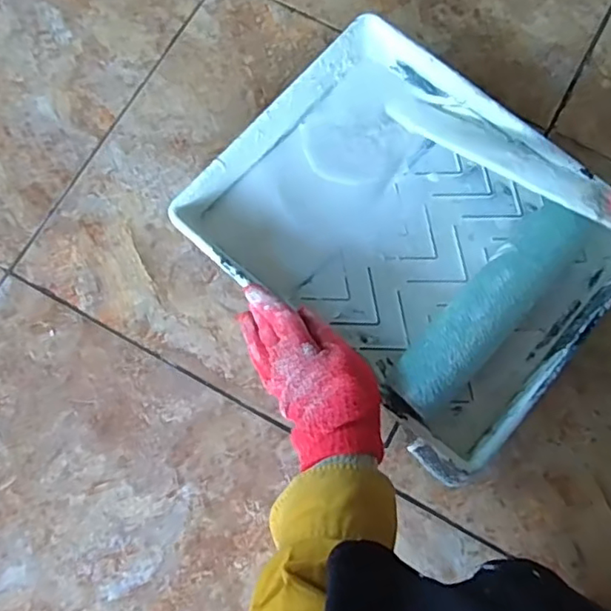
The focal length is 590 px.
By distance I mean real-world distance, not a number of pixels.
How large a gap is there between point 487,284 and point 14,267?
1.495ft

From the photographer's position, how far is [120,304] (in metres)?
0.581

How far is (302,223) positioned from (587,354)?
300 mm

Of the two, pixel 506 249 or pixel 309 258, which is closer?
pixel 506 249

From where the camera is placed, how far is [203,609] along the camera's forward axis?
0.513m

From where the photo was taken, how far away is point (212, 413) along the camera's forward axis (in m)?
0.552

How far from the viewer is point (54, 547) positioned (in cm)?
53.0

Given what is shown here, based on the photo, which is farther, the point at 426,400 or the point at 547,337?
the point at 547,337

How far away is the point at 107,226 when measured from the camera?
602mm

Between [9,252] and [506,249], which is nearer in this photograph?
[506,249]

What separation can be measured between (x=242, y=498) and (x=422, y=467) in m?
0.166

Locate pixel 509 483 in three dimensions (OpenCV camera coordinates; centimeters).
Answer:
(18.7, 16.3, 52.6)

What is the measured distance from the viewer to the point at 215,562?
1.712 ft

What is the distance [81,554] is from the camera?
52.8 centimetres

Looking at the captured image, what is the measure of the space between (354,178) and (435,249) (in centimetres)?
10.7

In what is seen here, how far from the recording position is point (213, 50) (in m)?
0.643

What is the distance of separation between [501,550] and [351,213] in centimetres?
33.7

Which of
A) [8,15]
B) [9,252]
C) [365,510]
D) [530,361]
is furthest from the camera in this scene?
[8,15]

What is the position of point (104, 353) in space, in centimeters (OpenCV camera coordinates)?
(-19.2, 4.6, 57.0)

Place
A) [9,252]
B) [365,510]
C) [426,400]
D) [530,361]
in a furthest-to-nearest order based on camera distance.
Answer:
[9,252] → [530,361] → [426,400] → [365,510]

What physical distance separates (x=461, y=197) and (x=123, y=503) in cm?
42.5

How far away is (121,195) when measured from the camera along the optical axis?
60.9cm

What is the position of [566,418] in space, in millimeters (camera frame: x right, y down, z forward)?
(245, 105, 537)
